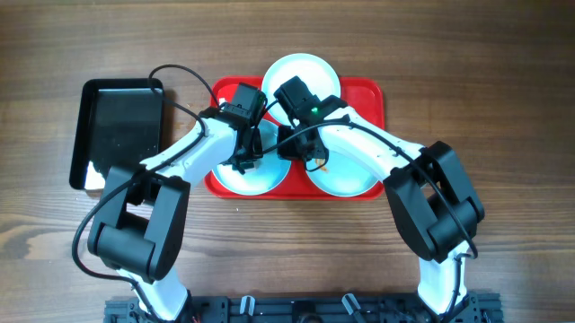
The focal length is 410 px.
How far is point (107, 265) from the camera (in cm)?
50.6
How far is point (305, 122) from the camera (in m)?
0.668
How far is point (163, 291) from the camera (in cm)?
58.7
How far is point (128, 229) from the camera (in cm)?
47.4
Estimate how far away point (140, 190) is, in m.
0.503
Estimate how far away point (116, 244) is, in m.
0.469
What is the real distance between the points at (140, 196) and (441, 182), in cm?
38.6
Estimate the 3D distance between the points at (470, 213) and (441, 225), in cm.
4.1
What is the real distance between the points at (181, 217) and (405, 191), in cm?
26.3
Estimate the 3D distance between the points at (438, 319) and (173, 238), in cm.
45.9
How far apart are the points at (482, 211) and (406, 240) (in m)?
0.099
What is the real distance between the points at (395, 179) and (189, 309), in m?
0.431
